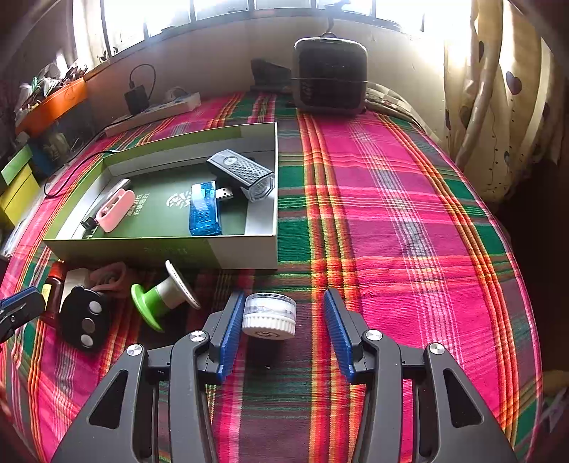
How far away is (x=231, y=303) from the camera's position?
0.329 ft

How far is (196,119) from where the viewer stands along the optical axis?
333 mm

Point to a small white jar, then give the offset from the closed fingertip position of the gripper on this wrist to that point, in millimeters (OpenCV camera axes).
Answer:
(269, 315), offset (-7, -1, -31)

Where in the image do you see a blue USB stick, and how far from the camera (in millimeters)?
(205, 210), 153 millimeters

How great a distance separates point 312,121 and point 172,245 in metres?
0.27

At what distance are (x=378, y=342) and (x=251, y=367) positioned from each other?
0.228ft

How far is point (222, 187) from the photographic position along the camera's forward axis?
188 mm

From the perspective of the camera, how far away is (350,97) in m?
0.27

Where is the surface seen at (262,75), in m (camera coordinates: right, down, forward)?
(-0.047, -0.371, 0.394)

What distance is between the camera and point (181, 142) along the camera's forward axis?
8.24 inches

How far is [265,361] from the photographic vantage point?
106mm

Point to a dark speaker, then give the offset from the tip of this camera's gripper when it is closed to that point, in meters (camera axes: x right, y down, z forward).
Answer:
(329, 75), offset (0.068, -0.279, 0.123)

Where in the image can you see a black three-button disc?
[85, 319]

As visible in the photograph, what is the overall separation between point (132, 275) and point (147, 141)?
0.888ft

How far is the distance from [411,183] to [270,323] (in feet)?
0.65

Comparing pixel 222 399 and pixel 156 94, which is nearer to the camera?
pixel 222 399

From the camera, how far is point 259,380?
9.9 centimetres

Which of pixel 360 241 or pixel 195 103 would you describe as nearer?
pixel 360 241

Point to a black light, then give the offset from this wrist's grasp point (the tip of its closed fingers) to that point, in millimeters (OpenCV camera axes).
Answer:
(244,175), offset (-31, -87, 35)

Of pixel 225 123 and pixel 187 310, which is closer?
pixel 187 310

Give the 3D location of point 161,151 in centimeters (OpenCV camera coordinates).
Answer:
(-14.3, -10.3, 21.4)

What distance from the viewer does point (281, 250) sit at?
0.494 ft

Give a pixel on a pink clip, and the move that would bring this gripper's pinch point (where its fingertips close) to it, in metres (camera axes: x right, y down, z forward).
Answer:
(116, 210), offset (-0.161, -0.064, 0.035)
